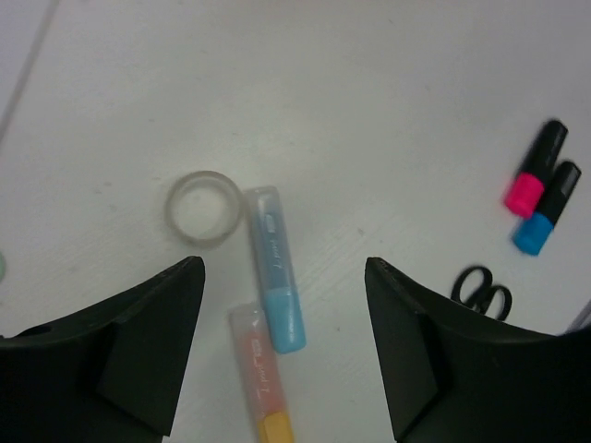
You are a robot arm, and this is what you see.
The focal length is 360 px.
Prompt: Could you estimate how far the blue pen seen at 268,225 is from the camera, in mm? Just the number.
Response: 252

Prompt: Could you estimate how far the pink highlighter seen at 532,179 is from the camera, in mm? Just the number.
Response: 325

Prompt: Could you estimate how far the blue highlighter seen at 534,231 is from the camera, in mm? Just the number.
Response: 323

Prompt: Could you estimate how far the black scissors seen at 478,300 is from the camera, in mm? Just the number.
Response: 313

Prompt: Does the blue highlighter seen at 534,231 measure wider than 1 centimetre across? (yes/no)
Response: yes

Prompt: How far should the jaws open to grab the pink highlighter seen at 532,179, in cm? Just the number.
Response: 3

